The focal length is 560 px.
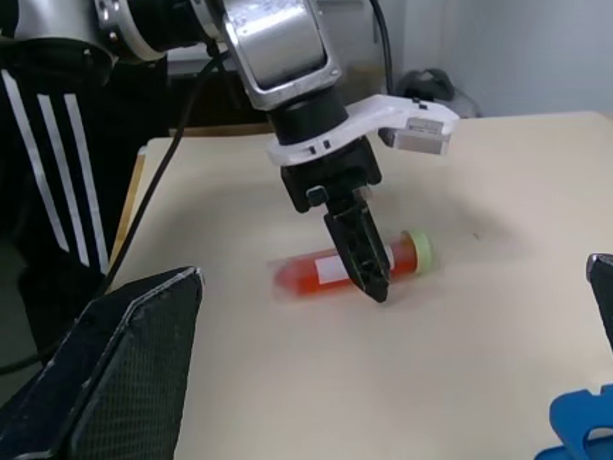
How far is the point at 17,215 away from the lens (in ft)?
3.178

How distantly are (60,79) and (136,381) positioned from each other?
0.366 meters

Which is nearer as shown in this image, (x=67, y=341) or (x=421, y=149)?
(x=67, y=341)

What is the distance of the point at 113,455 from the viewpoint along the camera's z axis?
6.6 cm

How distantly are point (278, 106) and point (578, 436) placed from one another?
0.247 m

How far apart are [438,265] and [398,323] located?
75 mm

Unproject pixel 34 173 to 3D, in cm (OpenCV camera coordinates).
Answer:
(-44.8, -9.4, 95.3)

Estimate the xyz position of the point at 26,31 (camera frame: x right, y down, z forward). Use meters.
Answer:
(-0.176, -0.125, 0.364)

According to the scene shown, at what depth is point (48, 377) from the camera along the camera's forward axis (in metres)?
0.066

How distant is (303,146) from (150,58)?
13.6cm

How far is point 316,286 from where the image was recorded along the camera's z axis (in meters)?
0.396

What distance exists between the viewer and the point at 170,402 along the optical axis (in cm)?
8.3

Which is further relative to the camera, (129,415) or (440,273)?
(440,273)

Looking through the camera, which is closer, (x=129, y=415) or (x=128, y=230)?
(x=129, y=415)

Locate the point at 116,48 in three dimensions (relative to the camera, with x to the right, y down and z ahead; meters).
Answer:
(-0.128, -0.123, 0.390)

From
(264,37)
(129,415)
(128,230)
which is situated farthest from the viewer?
(128,230)

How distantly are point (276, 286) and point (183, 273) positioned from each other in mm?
323

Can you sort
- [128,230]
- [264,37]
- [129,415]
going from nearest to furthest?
1. [129,415]
2. [264,37]
3. [128,230]

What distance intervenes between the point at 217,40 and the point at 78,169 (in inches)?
26.14

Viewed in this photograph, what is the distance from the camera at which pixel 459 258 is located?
433 mm

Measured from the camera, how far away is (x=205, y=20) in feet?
1.211

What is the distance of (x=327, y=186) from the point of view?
1.204ft

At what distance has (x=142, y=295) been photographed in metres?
0.082
